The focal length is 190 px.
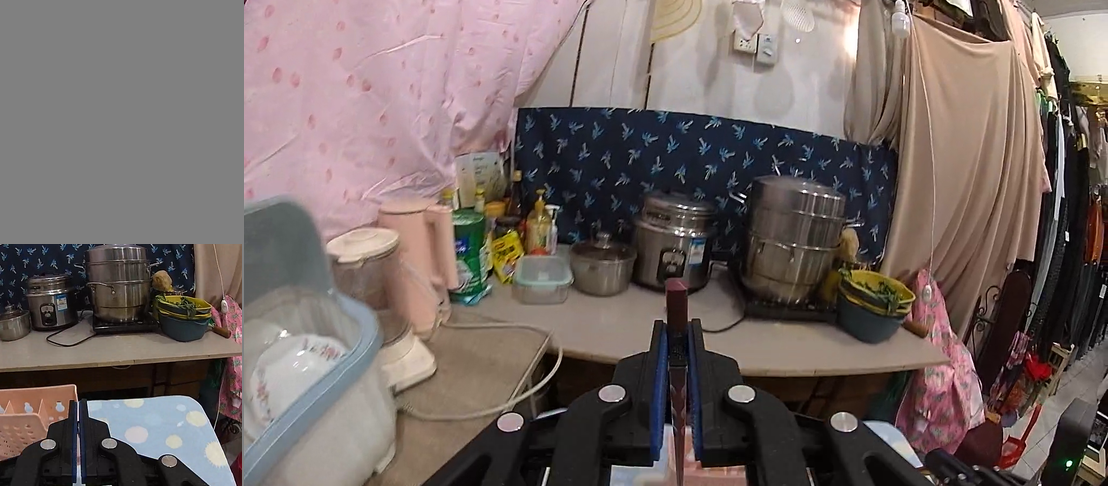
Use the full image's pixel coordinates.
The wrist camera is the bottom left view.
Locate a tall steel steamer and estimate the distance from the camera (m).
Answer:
(117,284), 0.687 m

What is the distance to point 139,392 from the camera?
86.4 cm

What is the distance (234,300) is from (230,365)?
0.483 meters

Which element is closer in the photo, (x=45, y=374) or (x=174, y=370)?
(x=45, y=374)

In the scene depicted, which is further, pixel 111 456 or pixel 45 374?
pixel 45 374

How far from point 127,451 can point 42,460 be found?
3.2 cm

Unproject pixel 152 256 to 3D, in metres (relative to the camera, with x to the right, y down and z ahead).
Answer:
(0.213, -0.615, 0.978)

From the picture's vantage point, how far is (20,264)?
89.4 centimetres

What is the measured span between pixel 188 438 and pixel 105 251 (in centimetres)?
66.7

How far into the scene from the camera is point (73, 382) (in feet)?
2.399

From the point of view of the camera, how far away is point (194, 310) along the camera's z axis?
63.8 centimetres

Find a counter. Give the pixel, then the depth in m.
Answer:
(108, 349), 0.676 m

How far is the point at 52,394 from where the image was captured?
11.82 inches

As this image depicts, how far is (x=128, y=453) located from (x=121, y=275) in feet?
2.340

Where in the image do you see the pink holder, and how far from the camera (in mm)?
(15, 423), 243 mm

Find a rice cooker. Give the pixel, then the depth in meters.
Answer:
[51,303], 0.778 meters

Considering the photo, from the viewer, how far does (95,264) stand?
677 millimetres

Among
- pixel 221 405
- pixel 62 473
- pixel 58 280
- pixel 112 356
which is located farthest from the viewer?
pixel 221 405

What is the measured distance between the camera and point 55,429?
8.7 centimetres

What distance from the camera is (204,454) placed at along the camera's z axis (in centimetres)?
32.9

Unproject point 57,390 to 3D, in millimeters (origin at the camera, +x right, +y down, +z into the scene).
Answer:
(-103, 42, 298)
